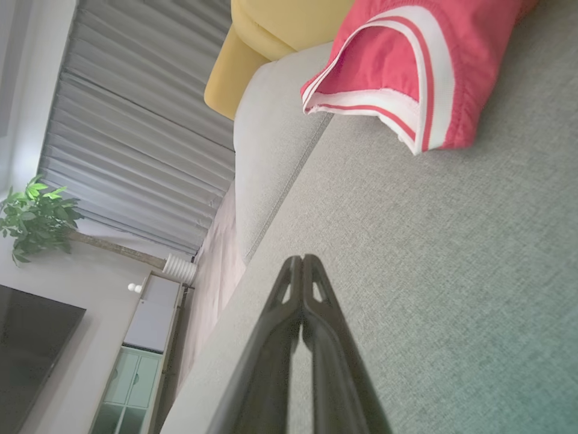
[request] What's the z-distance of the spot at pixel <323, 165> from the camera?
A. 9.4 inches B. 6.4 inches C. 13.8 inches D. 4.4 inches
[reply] C.
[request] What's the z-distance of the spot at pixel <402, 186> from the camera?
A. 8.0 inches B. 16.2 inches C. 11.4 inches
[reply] A.
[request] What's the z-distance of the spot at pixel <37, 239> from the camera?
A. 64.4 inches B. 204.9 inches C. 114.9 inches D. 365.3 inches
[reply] C.
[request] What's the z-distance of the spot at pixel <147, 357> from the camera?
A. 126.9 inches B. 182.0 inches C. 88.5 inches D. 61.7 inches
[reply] C.
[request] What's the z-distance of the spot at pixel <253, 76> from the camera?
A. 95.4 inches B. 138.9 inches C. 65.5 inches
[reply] A.
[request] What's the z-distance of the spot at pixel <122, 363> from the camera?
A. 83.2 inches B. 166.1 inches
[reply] A.
